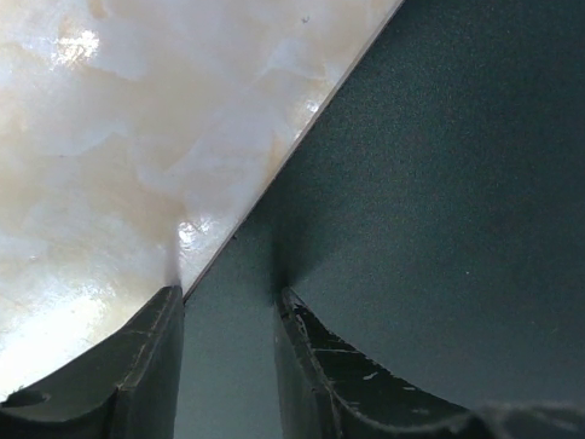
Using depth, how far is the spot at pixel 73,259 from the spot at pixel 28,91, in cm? ~4.7 centimeters
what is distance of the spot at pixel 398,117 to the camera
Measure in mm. About 125 millimeters.
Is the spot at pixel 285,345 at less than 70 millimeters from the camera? nope
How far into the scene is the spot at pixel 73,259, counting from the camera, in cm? The camera is 13.4 centimeters from the spot at pixel 73,259.
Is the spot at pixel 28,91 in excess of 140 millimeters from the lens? nope
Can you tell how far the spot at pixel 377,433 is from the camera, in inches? Close to 1.8 inches.
